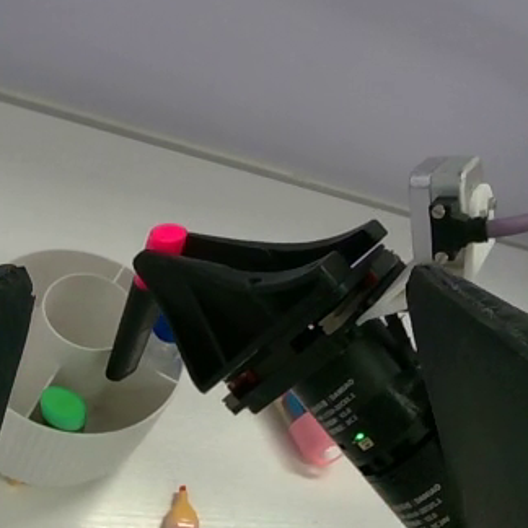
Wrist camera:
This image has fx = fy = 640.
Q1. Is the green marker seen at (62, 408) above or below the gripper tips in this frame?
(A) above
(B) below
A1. B

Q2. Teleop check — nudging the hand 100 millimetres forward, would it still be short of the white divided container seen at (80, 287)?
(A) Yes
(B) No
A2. A

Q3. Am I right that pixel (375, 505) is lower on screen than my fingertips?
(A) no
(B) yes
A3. B

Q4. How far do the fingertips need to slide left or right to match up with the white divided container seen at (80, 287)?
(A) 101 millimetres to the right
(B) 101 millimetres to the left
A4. B

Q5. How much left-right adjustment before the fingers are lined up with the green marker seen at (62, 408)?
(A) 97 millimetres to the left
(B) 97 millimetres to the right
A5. A

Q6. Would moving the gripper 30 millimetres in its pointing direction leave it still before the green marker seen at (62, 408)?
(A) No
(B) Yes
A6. B

